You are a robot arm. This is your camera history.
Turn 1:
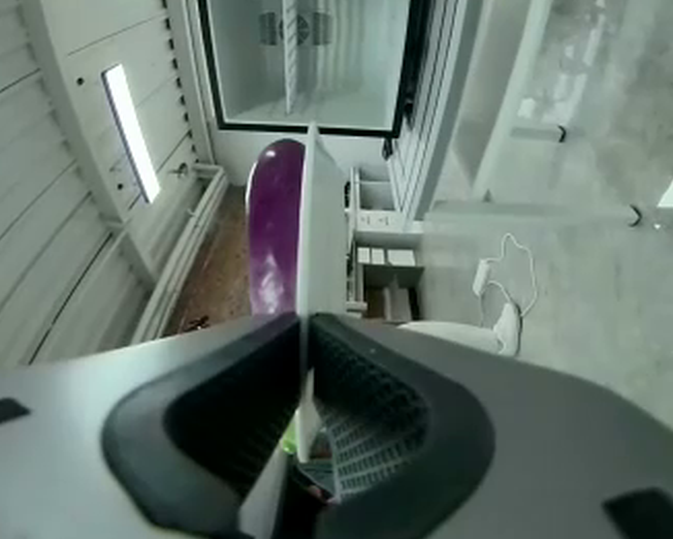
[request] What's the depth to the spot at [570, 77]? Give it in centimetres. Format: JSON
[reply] {"value_cm": 96}
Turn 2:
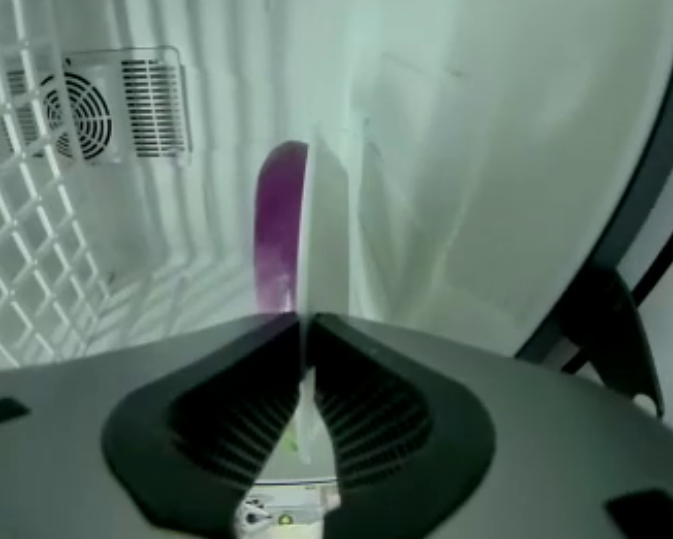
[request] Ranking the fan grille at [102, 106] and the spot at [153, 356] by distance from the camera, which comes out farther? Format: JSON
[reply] {"value": "fan grille at [102, 106]"}
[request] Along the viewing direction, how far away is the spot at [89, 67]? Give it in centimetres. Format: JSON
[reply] {"value_cm": 17}
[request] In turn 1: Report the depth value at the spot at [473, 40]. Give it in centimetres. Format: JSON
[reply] {"value_cm": 43}
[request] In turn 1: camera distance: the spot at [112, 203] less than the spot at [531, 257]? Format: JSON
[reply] {"value": false}
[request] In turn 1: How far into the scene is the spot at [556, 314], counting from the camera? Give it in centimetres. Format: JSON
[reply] {"value_cm": 125}
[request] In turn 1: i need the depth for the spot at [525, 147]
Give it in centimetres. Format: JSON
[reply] {"value_cm": 138}
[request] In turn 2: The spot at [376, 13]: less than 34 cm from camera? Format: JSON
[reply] {"value": true}
